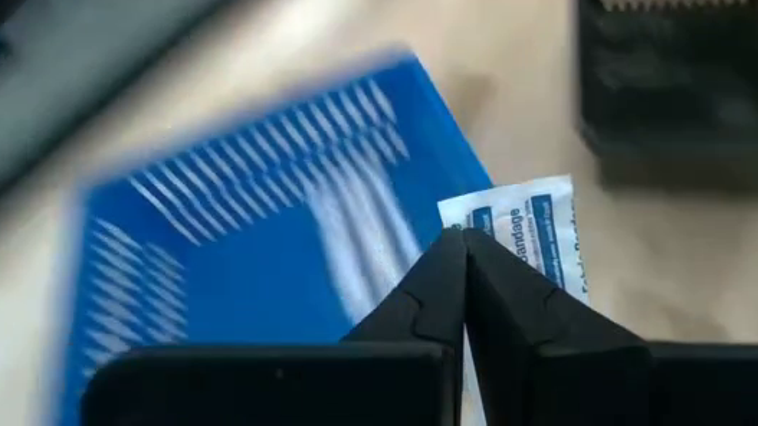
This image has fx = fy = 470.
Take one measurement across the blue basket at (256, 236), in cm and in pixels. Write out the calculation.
True size ≈ 15.5 cm
Edges: (71, 327), (470, 152)
Apparent size = √((470 - 71)² + (327 - 152)²) = 436 px
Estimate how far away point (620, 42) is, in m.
0.262
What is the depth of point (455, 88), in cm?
26.9
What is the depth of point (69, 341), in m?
0.158
